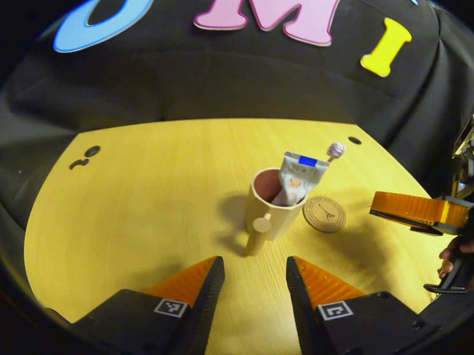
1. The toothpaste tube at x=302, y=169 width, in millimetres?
about 43mm
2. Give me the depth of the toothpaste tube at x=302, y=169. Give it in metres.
about 0.193m
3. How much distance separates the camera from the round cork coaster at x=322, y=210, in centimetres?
about 34.9cm
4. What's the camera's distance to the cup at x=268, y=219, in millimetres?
about 216mm
